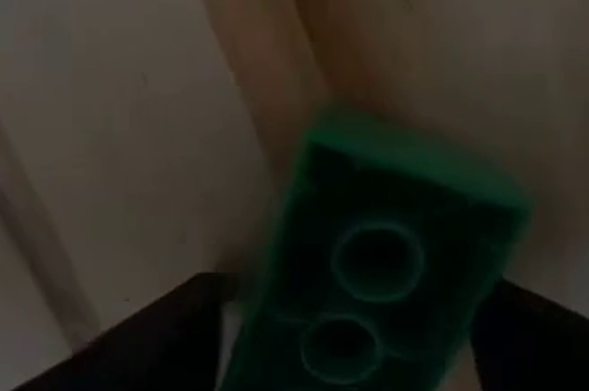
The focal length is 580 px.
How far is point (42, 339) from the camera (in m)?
0.119
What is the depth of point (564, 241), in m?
0.101
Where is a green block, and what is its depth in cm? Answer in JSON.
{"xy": [403, 221], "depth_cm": 8.3}
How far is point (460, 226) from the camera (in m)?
0.084
